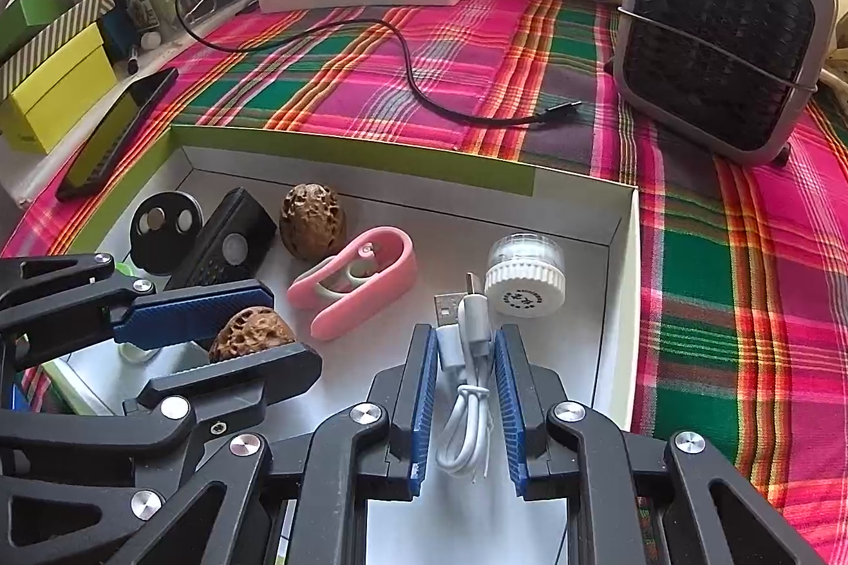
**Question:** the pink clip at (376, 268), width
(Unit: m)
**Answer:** 0.025 m or so.

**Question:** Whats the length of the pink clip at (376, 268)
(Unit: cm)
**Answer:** It's about 4.0 cm long.

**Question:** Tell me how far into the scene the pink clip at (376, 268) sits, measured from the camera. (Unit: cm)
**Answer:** Approximately 14.0 cm.

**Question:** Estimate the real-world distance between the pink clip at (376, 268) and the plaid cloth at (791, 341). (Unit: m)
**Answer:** That's roughly 0.179 m.

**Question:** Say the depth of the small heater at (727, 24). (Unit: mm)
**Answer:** Around 141 mm.

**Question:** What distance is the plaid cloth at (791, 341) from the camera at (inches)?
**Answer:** 4.9 in or so.

